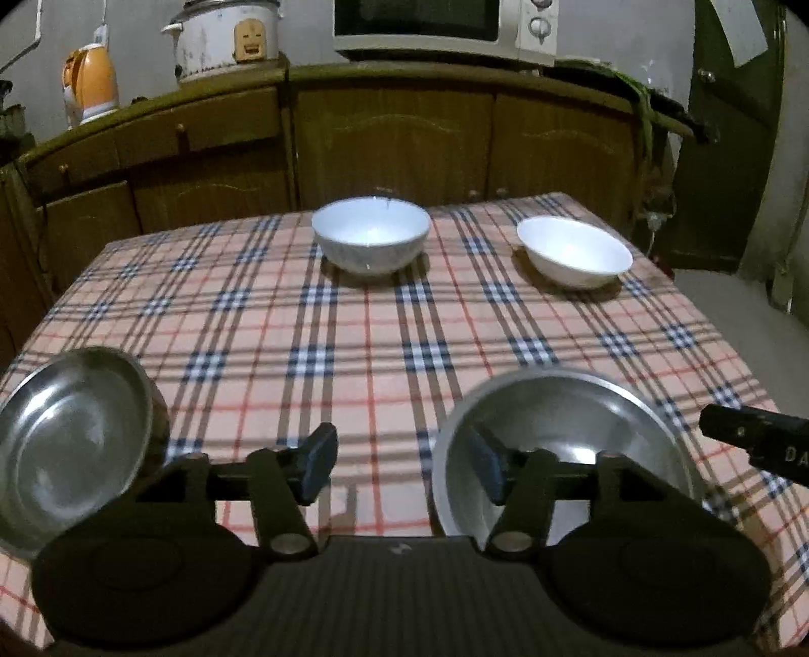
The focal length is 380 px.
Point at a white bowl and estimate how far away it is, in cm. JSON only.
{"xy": [392, 231], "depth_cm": 42.7}
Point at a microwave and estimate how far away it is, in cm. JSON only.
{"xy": [518, 30], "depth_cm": 52.4}
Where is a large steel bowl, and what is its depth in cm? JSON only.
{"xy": [571, 414], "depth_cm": 22.9}
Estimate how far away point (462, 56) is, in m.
0.586
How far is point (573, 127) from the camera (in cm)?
60.1
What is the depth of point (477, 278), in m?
0.420
